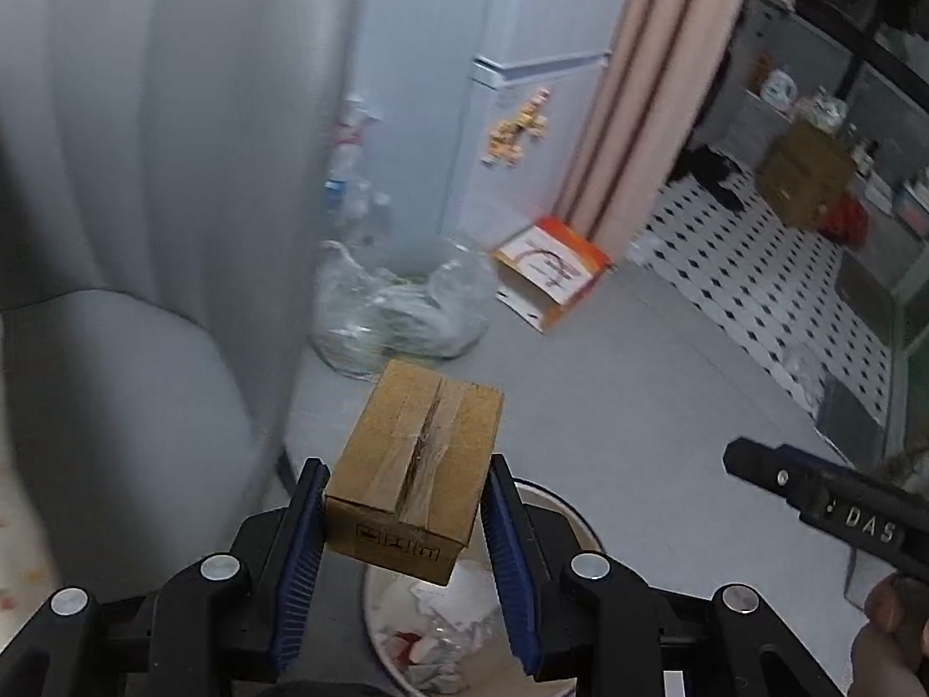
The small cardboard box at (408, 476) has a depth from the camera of 10.8 cm.
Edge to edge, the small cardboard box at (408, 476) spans 3.1 cm.
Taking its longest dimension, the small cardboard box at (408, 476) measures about 4.9 cm.
